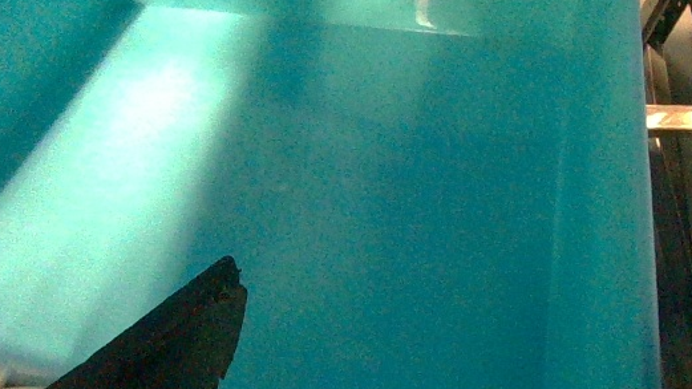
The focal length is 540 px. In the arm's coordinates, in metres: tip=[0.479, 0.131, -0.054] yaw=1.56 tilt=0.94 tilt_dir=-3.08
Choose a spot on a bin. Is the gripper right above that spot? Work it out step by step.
Bin: pixel (377, 132)
Spot straight below the gripper: (473, 336)
Gap right in the image ≈ -0.050 m
Gap up in the image ≈ 0.108 m
Image right, in the arm's axes = (cos(yaw), sin(yaw)) = (cos(1.56), sin(1.56)) = (0.011, 1.000)
Image up, in the arm's axes = (-sin(yaw), cos(yaw)) = (-1.000, 0.011)
Move = gap right * image right + gap up * image up = -0.050 * (0.011, 1.000) + 0.108 * (-1.000, 0.011) = (-0.109, -0.049) m
Goal = tip + move = (0.479, 0.131) + (-0.109, -0.049) = (0.370, 0.082) m
Distance to move = sqrt((-0.109)^2 + (-0.049)^2) = 0.120 m
Lined up (within 0.02 m)? 0.120 >= 0.02, so no
